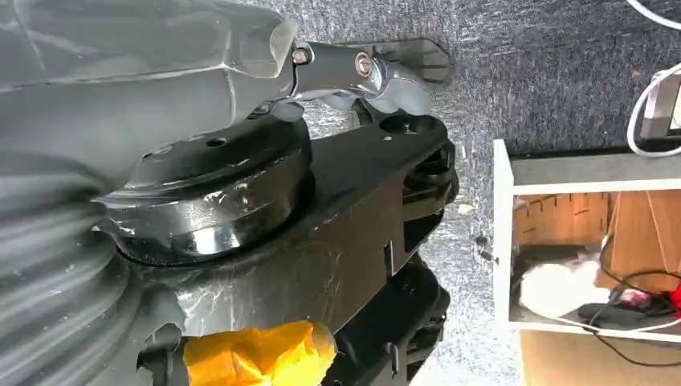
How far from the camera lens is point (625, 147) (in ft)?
1.93

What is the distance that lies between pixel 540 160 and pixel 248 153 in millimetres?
591

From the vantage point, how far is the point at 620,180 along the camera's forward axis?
20.42 inches

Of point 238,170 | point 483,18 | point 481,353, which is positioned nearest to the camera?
point 238,170

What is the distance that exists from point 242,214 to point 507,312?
0.69 m

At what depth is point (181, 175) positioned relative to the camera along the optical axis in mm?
151

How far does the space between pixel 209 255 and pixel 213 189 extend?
0.04 metres

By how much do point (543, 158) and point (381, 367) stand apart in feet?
1.61

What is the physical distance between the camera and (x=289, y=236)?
18.2 cm

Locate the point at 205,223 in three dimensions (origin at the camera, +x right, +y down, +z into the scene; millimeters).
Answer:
(-64, 11, 153)

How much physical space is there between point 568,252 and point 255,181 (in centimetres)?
66.9

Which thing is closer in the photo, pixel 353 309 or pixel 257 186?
pixel 257 186

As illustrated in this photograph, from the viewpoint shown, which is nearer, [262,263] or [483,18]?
[262,263]

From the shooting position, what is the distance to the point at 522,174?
585 mm

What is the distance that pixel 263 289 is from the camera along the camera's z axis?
179 millimetres

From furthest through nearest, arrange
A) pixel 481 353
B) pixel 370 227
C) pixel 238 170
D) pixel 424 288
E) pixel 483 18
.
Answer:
pixel 481 353, pixel 483 18, pixel 424 288, pixel 370 227, pixel 238 170

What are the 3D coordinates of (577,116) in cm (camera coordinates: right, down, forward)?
(38.8, -14.1, 58.4)

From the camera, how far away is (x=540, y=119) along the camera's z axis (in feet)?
1.97

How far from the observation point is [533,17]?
1.752 ft

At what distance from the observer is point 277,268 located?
18.1 cm

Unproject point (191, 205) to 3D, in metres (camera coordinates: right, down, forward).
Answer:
(-0.067, 0.003, 0.148)

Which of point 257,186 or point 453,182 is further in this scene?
point 453,182

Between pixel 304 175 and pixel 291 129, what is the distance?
26 mm
